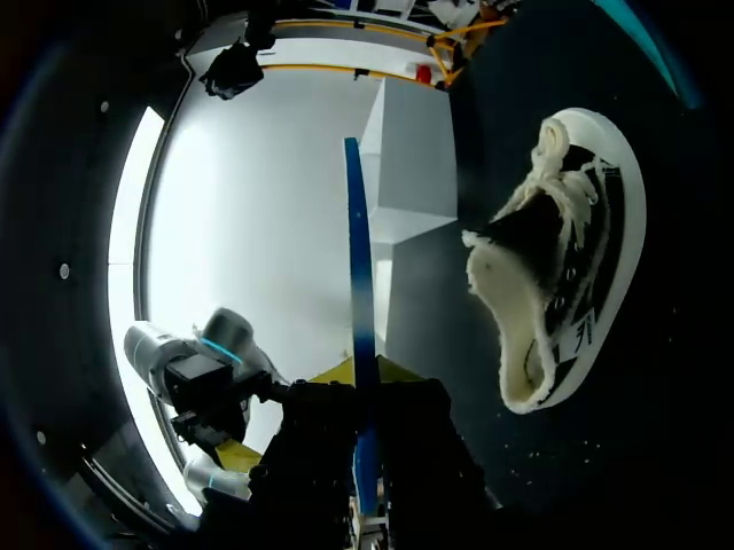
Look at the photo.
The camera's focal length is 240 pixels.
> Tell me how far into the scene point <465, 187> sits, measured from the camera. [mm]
About 360 millimeters
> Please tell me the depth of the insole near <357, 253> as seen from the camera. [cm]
About 9.3 centimeters
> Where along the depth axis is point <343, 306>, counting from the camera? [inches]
About 62.7 inches
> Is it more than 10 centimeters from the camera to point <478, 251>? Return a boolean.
True
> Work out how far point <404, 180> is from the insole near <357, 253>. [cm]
About 31.3 centimeters
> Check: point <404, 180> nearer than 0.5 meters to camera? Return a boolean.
True
